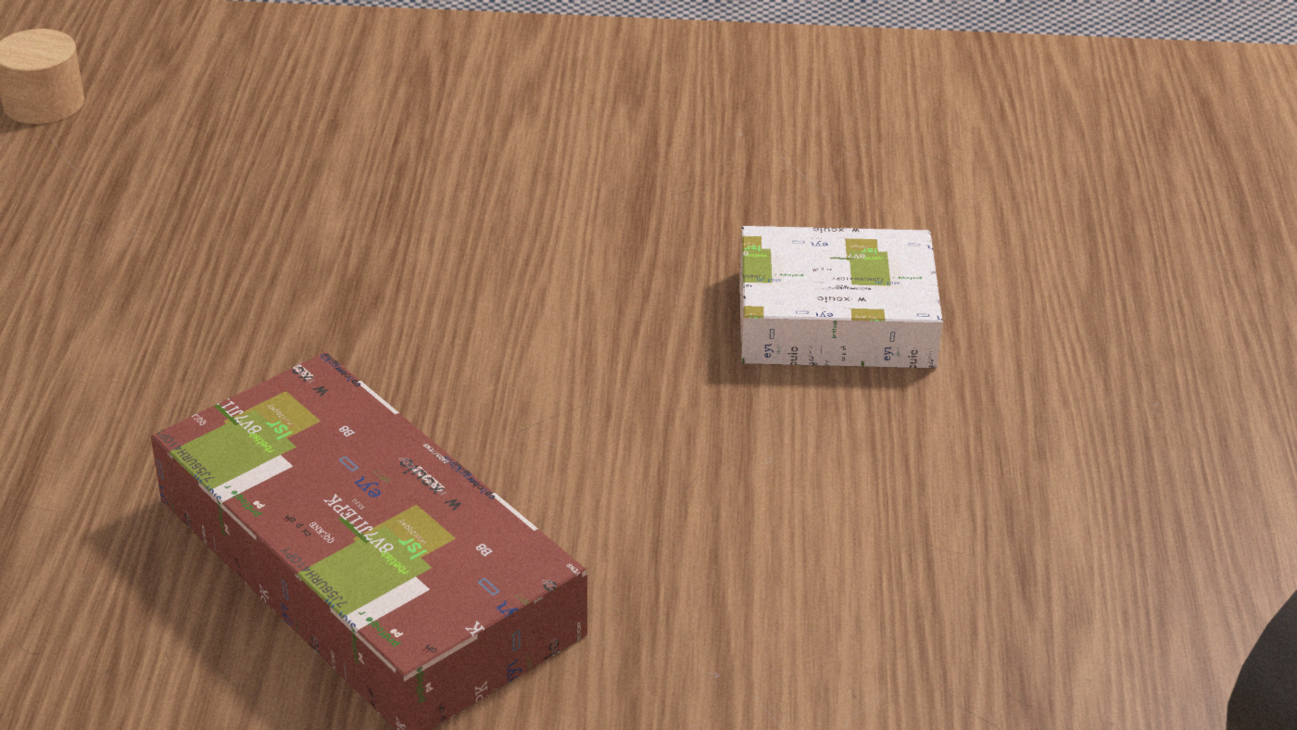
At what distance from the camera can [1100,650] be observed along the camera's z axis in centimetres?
88.2

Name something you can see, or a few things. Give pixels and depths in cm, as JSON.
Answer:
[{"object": "box", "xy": [838, 297], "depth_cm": 101.5}]

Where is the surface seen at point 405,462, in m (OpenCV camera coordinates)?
(-0.099, 0.040, 0.907)

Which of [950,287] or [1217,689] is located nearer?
[1217,689]

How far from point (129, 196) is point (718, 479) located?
1.175ft

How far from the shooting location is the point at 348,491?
2.931 feet

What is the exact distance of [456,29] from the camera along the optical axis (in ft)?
4.109

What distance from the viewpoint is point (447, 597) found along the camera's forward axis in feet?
2.779

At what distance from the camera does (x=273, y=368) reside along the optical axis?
3.325 ft

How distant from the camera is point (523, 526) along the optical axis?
0.879 m

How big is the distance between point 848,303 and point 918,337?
0.116ft

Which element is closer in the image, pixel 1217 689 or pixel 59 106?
pixel 1217 689

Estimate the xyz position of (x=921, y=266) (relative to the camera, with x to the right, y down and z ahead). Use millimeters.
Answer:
(127, -46, 1035)

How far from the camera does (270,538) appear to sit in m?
0.871

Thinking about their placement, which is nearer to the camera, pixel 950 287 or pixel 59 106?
pixel 950 287

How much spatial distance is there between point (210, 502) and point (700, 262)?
29.3 centimetres

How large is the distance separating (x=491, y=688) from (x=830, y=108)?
1.489 feet

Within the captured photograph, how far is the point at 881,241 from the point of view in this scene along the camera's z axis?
1.050 m
